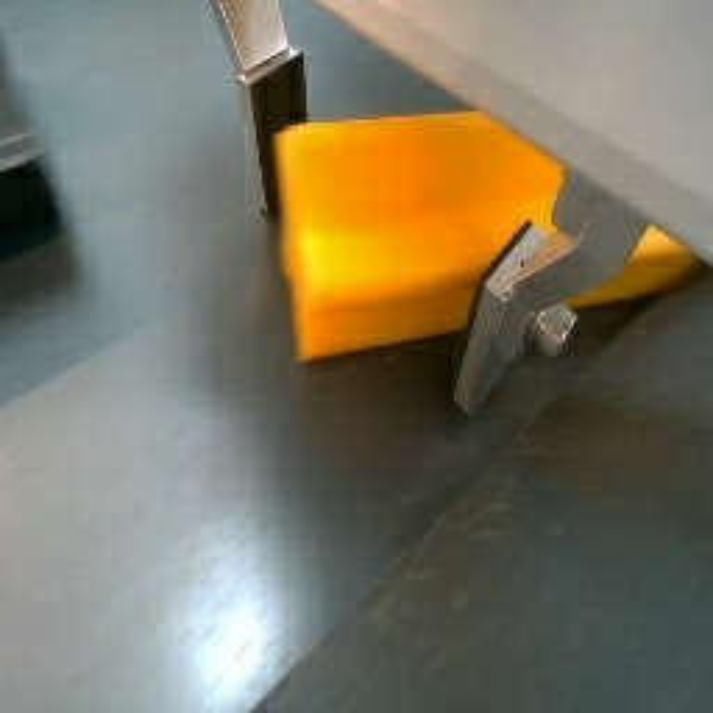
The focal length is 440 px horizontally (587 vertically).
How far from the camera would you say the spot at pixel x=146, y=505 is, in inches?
Around 5 inches

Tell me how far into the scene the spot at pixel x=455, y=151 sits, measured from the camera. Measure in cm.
Around 13 centimeters

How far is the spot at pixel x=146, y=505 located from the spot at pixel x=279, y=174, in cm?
Around 10 centimeters

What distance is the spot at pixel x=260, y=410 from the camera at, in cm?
Around 13 centimeters

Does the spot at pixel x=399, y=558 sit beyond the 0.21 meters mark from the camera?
No

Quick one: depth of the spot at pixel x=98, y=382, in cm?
Around 13 centimeters

